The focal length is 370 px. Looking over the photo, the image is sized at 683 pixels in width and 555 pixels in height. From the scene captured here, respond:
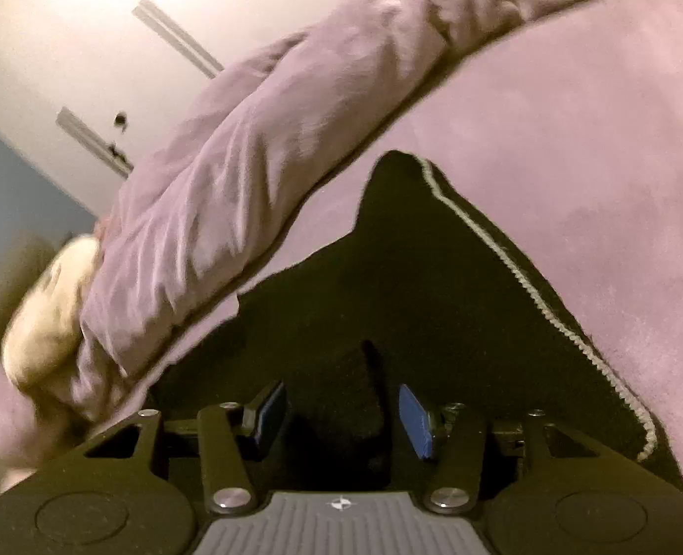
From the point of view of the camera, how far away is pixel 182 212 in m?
0.42

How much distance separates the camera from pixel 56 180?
180.8 cm

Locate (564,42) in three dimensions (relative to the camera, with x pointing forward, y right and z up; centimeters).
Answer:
(26.1, 21.8, 23.8)

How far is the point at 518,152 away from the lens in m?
0.23

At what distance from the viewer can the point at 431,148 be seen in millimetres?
309

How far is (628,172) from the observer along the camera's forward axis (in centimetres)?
15.5

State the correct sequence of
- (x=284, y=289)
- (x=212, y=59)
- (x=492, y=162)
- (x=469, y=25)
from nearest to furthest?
(x=492, y=162)
(x=284, y=289)
(x=469, y=25)
(x=212, y=59)

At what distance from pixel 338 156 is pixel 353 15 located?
0.18 meters

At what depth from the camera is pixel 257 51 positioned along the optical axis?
632 millimetres

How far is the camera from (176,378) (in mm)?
336

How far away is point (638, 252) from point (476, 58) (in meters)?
0.33

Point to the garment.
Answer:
(385, 275)

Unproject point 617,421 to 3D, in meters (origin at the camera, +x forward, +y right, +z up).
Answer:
(0.086, 0.088, -0.043)

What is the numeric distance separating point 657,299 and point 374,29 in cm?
38.6

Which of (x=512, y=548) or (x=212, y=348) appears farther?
(x=212, y=348)

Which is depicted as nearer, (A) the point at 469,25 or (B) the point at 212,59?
(A) the point at 469,25

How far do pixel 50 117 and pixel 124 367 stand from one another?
209.8cm

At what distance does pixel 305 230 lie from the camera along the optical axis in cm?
38.3
